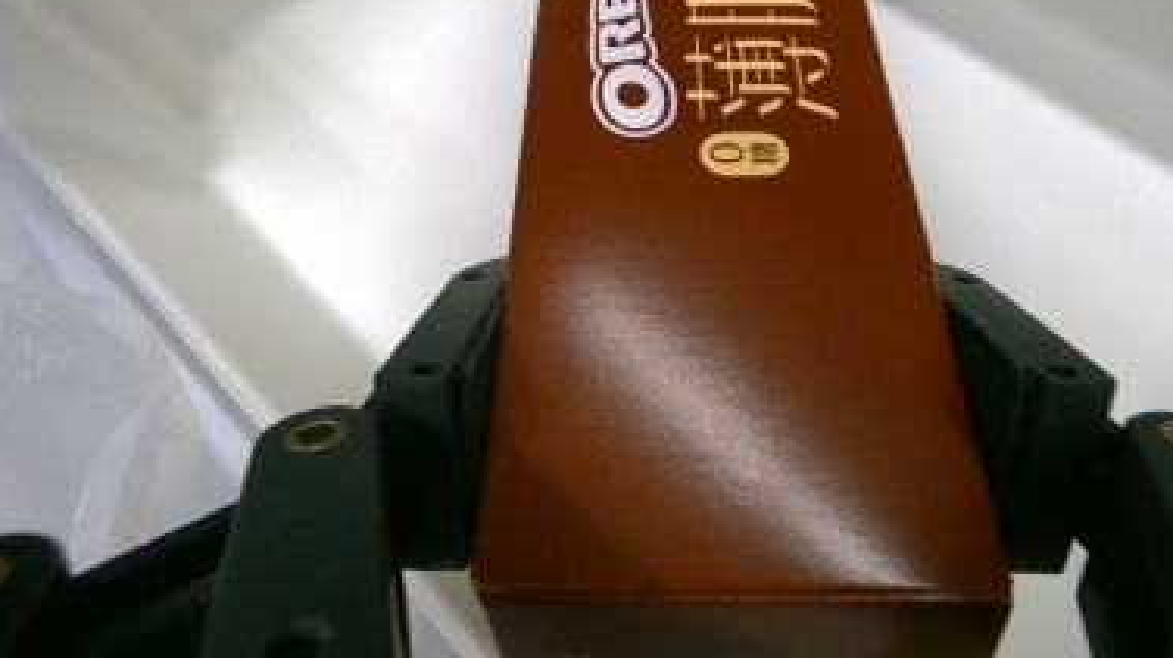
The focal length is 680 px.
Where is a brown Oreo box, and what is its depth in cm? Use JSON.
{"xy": [737, 509], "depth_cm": 7.2}
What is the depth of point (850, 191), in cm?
9.6
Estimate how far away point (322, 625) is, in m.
0.05
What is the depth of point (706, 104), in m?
0.11
